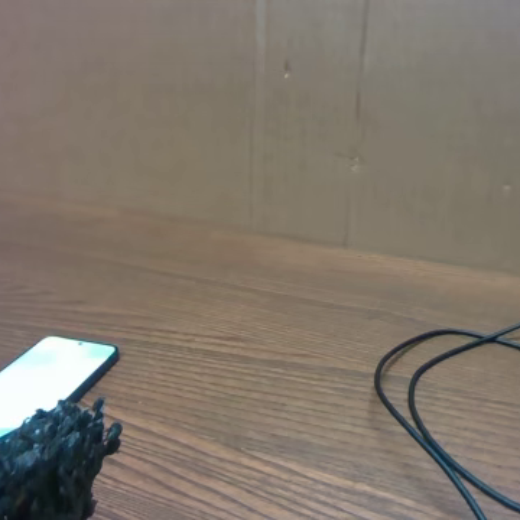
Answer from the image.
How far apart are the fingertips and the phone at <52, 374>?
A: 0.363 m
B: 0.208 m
A: 0.363 m
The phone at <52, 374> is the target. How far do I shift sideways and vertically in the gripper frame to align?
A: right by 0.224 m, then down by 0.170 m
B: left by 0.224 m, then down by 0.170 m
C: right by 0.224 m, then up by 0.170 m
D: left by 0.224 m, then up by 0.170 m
B: left by 0.224 m, then down by 0.170 m
